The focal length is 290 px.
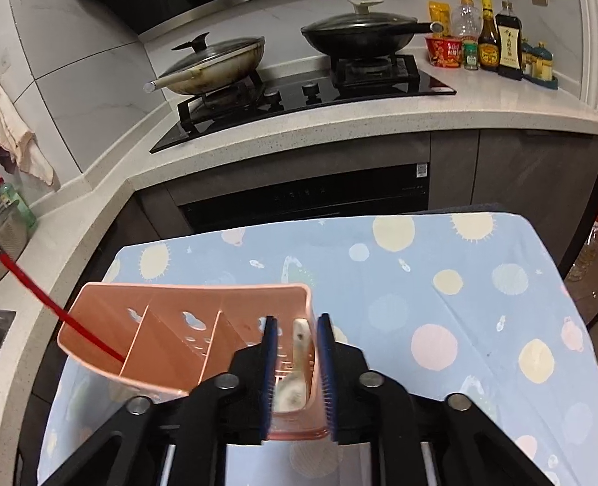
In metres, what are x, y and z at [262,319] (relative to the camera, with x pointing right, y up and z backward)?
(-0.023, -0.046, -0.172)

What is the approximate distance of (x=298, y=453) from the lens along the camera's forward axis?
196mm

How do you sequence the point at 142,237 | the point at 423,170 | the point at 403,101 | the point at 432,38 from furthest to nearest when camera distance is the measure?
the point at 432,38
the point at 142,237
the point at 423,170
the point at 403,101

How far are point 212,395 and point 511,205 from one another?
0.81 meters

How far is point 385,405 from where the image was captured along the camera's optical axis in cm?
6.4

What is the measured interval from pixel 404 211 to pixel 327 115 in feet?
0.95

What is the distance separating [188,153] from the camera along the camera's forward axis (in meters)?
0.56

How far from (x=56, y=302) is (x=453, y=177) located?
0.83 meters

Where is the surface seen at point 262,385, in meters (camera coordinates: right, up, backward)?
(-0.011, -0.042, -0.078)

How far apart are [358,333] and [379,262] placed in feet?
0.30

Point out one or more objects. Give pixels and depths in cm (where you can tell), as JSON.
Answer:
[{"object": "black hob", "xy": [307, 89], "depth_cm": 60.1}, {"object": "thin red utensil", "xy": [38, 293]}, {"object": "white utensil", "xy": [298, 360]}, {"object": "blue patterned tablecloth", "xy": [457, 295], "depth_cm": 26.9}, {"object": "pink plastic utensil holder", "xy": [181, 332], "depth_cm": 20.6}]

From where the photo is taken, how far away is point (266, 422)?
0.07 m

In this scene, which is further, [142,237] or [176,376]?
[142,237]

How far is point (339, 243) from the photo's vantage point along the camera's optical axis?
0.35 m

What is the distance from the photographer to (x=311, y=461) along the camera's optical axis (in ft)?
0.62

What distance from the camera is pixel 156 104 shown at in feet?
3.03

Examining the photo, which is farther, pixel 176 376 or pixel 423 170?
pixel 423 170

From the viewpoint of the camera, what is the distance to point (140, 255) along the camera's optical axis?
0.42 m
